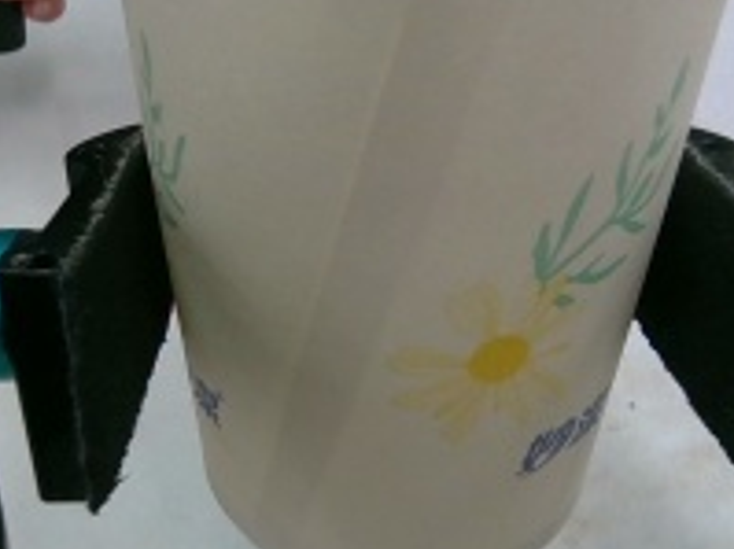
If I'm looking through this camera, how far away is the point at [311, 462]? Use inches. 3.1 inches
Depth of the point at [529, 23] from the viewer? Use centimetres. 5.7 centimetres
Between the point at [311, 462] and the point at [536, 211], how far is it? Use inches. 1.3 inches
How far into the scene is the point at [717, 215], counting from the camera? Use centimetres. 8.0 centimetres
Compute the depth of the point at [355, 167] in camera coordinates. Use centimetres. 6.2 centimetres
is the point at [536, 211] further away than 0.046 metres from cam yes
